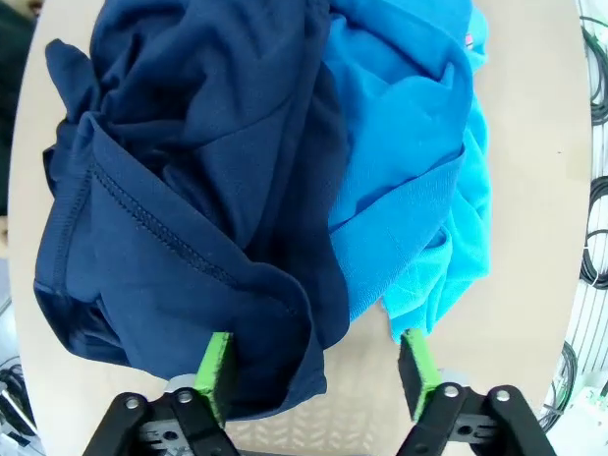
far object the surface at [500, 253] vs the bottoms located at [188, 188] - the surface at [500, 253]
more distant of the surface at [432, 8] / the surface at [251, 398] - the surface at [432, 8]
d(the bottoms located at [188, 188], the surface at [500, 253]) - 27.3 cm
